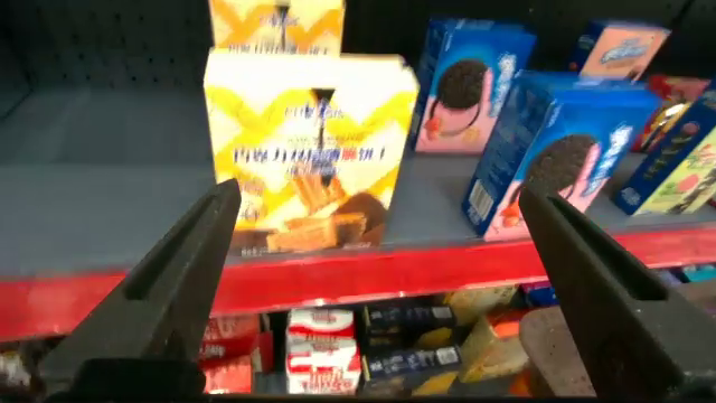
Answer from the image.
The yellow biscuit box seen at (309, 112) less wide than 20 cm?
Yep
